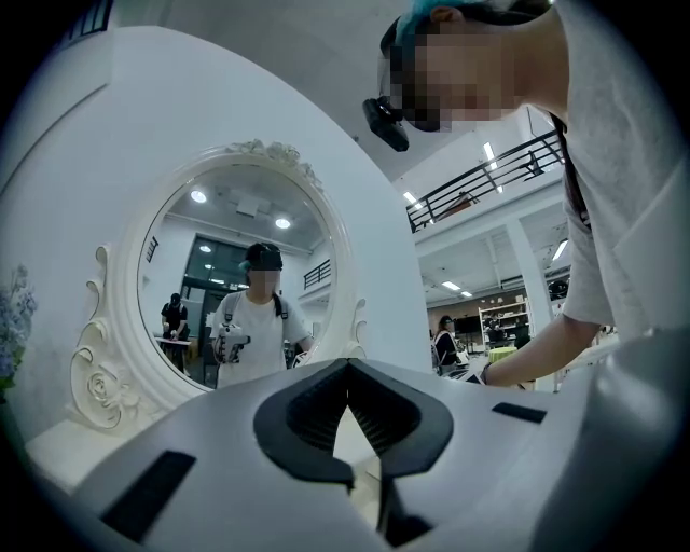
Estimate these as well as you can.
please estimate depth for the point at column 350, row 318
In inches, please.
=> Roughly 16.4 inches.
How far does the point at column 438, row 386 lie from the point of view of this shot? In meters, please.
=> 0.063 meters, roughly.
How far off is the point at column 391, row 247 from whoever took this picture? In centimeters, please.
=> It's about 71.5 centimeters away.
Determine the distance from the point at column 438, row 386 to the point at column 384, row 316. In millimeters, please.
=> Close to 476 millimeters.
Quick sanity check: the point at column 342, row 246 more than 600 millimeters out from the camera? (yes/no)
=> No
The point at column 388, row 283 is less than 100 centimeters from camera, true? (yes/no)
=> Yes
